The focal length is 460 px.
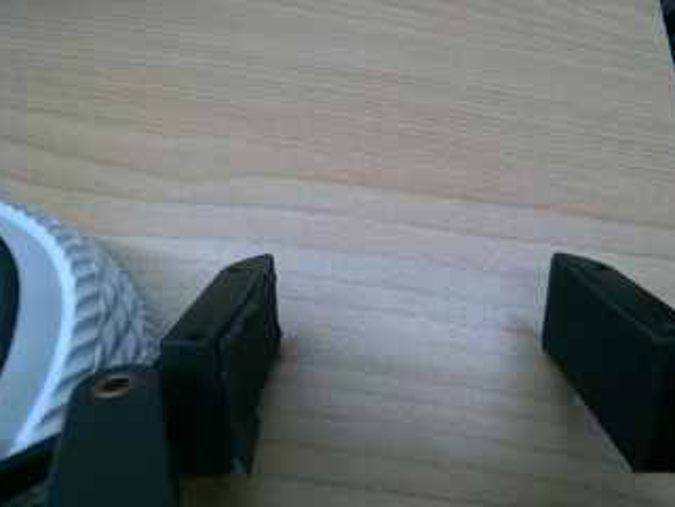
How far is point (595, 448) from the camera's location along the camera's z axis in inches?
3.77

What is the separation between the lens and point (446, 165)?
0.451 ft

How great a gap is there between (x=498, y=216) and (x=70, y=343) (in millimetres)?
105

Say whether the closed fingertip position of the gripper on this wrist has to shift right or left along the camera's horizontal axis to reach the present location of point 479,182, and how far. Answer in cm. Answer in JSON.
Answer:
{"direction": "right", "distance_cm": 2.5}

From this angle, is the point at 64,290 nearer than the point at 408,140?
Yes

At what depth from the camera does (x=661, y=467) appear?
6.4 cm

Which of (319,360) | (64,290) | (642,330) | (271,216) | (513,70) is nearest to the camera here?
(642,330)

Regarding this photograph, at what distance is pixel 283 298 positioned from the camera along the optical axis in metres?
0.120

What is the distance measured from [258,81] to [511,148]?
0.289 ft

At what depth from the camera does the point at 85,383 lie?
6.3 cm

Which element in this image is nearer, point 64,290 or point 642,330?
point 642,330

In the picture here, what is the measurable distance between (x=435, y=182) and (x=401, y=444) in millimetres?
74

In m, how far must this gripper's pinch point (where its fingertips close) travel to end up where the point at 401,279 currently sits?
0.009

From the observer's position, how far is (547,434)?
0.098 m

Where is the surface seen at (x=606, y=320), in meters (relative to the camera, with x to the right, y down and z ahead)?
(0.044, 0.011, 0.071)

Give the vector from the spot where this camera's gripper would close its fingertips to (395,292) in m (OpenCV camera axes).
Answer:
(-0.002, 0.002, 0.007)

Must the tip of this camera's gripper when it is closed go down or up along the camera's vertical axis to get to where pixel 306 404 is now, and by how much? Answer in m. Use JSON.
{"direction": "down", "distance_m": 0.026}

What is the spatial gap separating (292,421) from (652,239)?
107 mm

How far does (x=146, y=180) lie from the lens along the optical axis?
0.142 m

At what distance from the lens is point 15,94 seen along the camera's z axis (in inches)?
6.43

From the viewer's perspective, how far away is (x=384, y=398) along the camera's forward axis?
0.105 meters

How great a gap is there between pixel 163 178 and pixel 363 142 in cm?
6.2

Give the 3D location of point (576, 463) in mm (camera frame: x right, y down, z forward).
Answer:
(52, 45, 95)

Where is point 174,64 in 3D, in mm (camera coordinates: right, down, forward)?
(-57, -67, 166)

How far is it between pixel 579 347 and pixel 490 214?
56 mm

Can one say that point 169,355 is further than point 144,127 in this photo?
No

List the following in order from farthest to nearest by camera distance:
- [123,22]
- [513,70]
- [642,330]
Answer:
[123,22]
[513,70]
[642,330]
